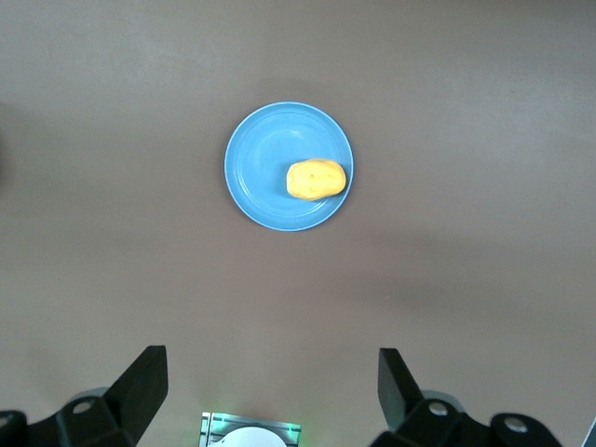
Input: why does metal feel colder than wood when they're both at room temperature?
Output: metal conducts heat away from your skin much faster than wood does.
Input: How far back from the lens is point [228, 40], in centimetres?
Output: 53.5
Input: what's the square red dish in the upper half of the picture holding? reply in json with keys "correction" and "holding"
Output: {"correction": "the dish is round and blue, not square and red", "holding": "a single yellow lumpy object"}
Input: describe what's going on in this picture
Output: a plate with a yellow, rounded object on it sits on a plain greyish-beige surface, seen from above. black gripper parts reach in from the bottom left and bottom right, and there's a white rounded thing with a greenish, shiny edge at the bottom between them.
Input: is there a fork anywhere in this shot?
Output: no, no fork in view
